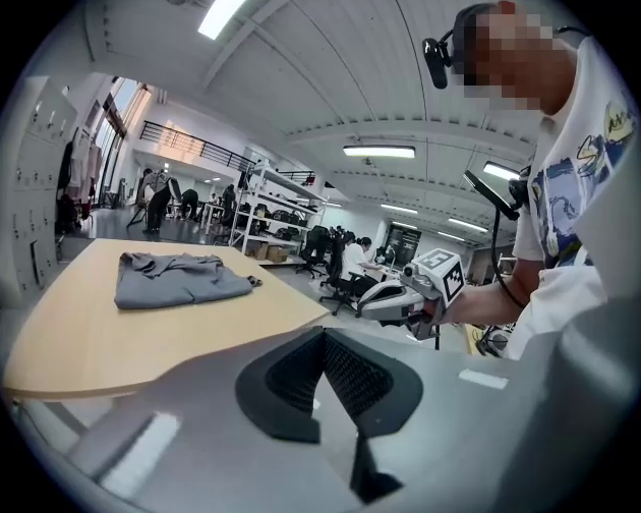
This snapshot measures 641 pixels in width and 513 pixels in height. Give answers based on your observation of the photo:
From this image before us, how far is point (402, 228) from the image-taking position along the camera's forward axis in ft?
16.246

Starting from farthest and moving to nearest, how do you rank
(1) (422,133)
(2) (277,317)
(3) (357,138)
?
1. (3) (357,138)
2. (1) (422,133)
3. (2) (277,317)

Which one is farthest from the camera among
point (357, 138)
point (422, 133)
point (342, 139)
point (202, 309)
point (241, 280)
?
point (342, 139)

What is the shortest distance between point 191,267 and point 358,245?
1975 mm

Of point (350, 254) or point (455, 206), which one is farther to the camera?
point (455, 206)

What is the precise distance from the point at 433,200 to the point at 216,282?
510.2cm

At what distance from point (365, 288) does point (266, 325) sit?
1806 millimetres

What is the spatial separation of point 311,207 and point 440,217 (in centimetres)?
409.9

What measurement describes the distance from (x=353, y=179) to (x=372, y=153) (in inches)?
79.27

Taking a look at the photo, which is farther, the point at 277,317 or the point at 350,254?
the point at 350,254

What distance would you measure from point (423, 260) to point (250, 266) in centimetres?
91.1

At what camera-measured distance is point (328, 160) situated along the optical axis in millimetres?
3604

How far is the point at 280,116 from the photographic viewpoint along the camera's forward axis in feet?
7.043

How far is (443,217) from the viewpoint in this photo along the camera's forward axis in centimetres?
410.2

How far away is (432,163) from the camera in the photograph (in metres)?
2.193

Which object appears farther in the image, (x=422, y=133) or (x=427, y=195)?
(x=427, y=195)

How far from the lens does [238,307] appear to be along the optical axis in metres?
0.473

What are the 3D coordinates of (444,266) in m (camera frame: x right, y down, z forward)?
(0.200, 0.016, 0.210)

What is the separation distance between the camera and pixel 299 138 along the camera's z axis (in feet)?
8.416

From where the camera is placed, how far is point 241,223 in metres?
3.166

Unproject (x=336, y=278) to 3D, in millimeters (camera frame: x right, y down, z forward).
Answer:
(220, 307, 2131)

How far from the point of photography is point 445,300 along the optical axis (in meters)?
0.204

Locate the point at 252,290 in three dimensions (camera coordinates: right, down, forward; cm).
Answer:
(-29.2, 14.8, 62.5)
